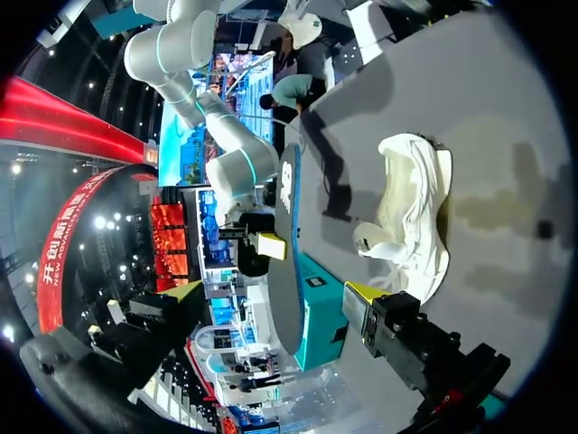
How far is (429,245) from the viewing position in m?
0.205

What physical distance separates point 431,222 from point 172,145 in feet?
7.615

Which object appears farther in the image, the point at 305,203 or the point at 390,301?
the point at 305,203

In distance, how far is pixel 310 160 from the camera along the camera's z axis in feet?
2.341

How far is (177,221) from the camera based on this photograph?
618.4 centimetres

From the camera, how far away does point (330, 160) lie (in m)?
0.570

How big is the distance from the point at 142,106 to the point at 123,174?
273.7 centimetres

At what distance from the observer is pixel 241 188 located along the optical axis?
0.428 m

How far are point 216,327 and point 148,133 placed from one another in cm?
741.5

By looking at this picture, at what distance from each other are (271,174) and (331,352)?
1.901 ft

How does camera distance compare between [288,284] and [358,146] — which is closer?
[288,284]

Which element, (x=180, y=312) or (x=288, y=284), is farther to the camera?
(x=288, y=284)

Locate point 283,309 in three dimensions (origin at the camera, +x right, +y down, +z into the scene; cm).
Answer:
(0.2, 11.6, 21.6)

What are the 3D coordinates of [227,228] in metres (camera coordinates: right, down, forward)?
(-0.081, 0.019, 0.279)

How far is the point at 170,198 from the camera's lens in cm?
615.4

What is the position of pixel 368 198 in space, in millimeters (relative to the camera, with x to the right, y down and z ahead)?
(208, -40, 420)

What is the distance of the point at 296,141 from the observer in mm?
820

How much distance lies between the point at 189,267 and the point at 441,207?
24.471 feet

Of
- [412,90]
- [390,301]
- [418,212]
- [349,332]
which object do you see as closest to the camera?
[390,301]

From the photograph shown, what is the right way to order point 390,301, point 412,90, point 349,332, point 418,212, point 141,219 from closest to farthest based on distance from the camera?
point 390,301 → point 418,212 → point 412,90 → point 349,332 → point 141,219

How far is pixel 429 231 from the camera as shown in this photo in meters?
0.202

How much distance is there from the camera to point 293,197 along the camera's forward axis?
18.9 cm

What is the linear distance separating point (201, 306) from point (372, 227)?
231 mm
